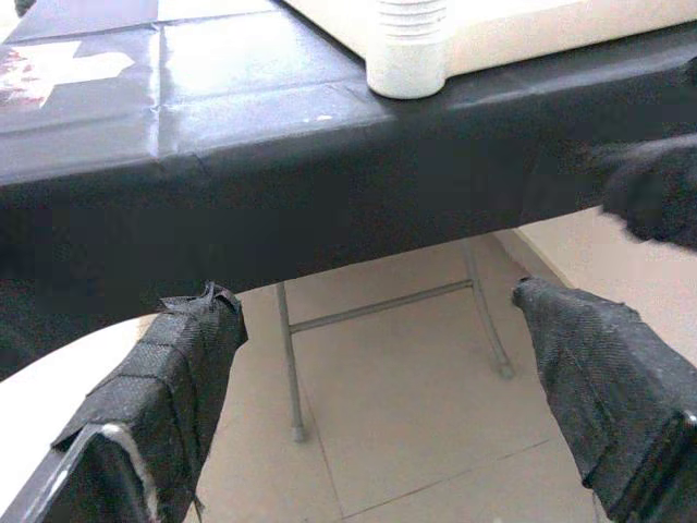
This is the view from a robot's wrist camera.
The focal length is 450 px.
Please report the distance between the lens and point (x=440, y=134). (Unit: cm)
26.1 cm
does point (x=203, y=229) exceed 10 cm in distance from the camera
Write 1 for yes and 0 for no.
1
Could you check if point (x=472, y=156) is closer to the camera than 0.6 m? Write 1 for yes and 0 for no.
1
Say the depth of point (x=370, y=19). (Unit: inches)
9.9 in
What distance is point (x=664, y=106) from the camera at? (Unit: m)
0.287 m
